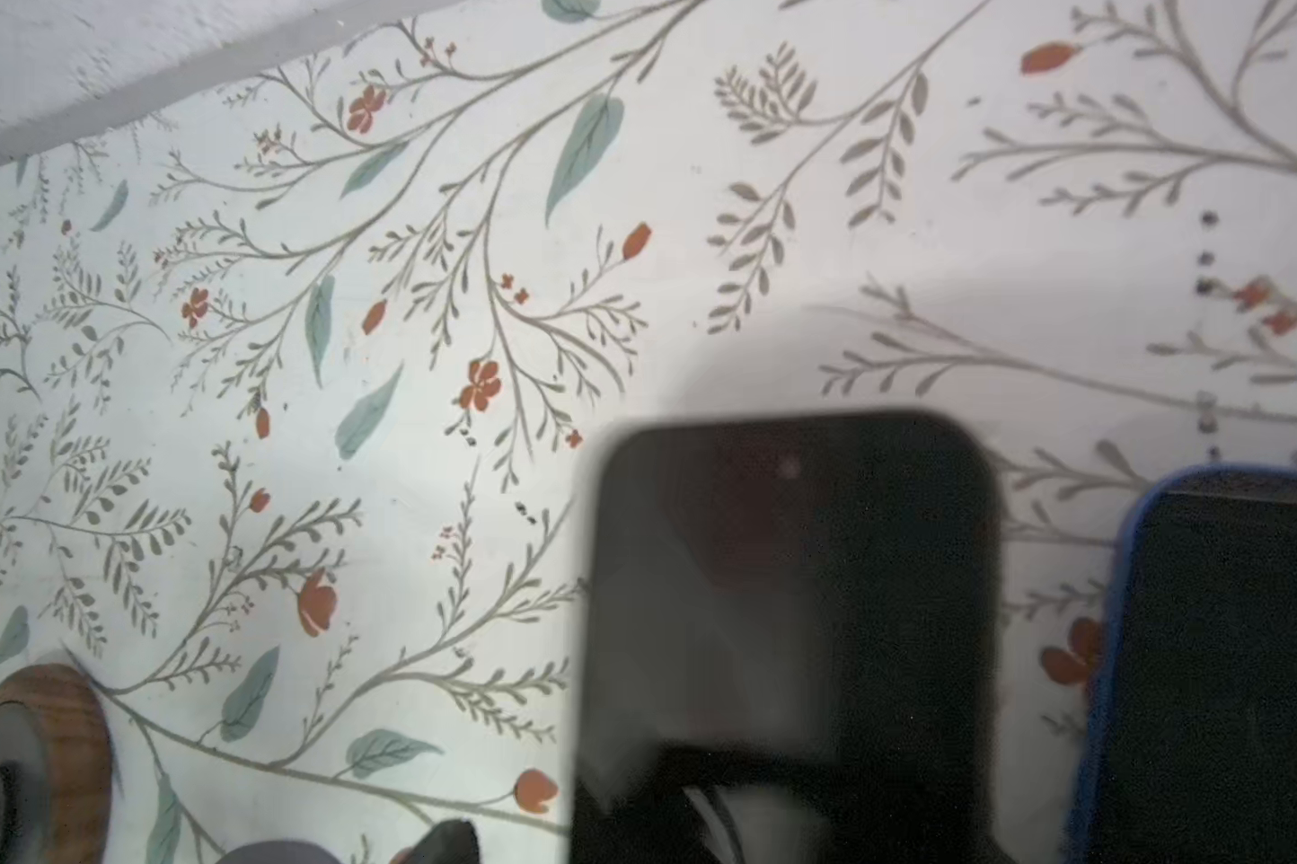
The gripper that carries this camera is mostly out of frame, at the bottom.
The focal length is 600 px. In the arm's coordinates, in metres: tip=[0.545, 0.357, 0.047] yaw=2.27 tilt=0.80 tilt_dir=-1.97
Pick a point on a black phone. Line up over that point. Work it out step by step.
Black phone: pixel (782, 733)
Where the gripper would land: (730, 837)
Offset right in the picture ~ 0.010 m
Offset up in the picture ~ 0.016 m
Picture right, in the arm's axes = (cos(yaw), sin(yaw)) = (cos(2.27), sin(2.27)) = (-0.644, 0.765)
Picture up, in the arm's axes = (-sin(yaw), cos(yaw)) = (-0.765, -0.644)
Move = offset right * picture right + offset up * picture up = 0.010 * (-0.644, 0.765) + 0.016 * (-0.765, -0.644) = (-0.019, -0.003) m
New position = tip + move = (0.545, 0.357) + (-0.019, -0.003) = (0.526, 0.354) m
Length of the move = sqrt((-0.019)**2 + (-0.003)**2) = 0.019 m
Lined up before the move (within 0.02 m)? 0.019 < 0.02, so yes
